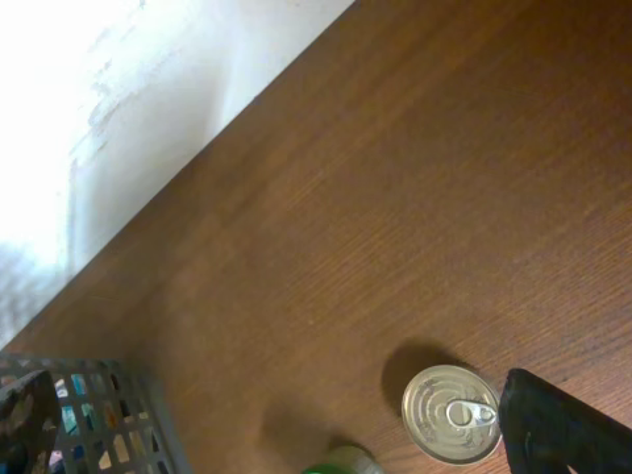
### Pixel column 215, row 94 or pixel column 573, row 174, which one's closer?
pixel column 573, row 174

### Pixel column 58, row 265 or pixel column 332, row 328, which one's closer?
pixel column 332, row 328

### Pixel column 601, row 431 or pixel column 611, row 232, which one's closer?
pixel column 601, row 431

